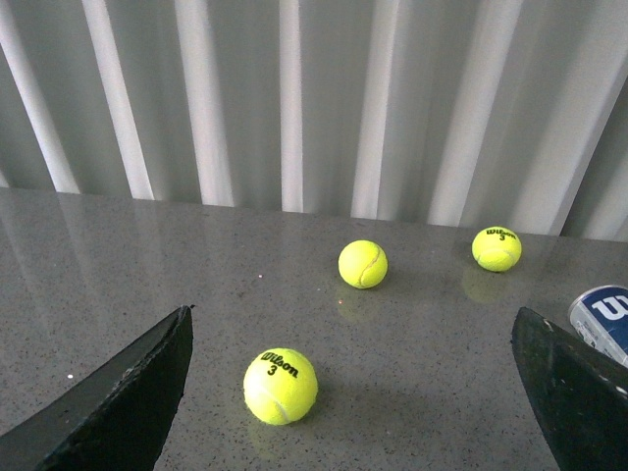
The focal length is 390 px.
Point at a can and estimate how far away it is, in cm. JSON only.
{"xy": [599, 313], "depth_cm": 36.7}
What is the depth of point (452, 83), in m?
0.61
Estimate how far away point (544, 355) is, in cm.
8.7
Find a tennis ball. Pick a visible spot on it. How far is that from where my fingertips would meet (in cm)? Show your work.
Where the fingertips would meet: at (347, 324), depth ≈ 10.2 cm
Tennis ball: at (280, 378), depth ≈ 34.2 cm
Ahead = object depth − fingertip depth = 34.2 − 10.2 = 24.0 cm
Right of the fingertips ≈ -3.8 cm
Down from the fingertips ≈ 9.8 cm
Straight-line distance = √(ahead² + right² + down²) = √(24.0² + (-3.8)² + 9.8²) = 26.2 cm
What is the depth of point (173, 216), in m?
0.71
